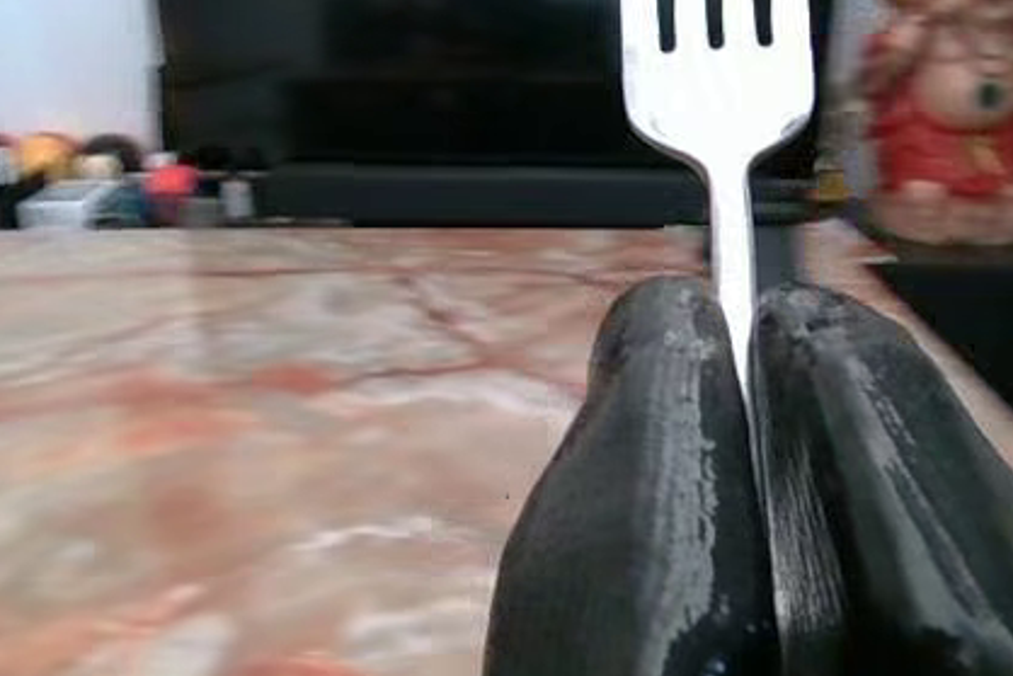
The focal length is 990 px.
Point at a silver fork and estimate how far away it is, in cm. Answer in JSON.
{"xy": [713, 105], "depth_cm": 11.7}
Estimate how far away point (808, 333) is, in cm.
8.2
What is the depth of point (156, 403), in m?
0.544
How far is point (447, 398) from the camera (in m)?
0.553
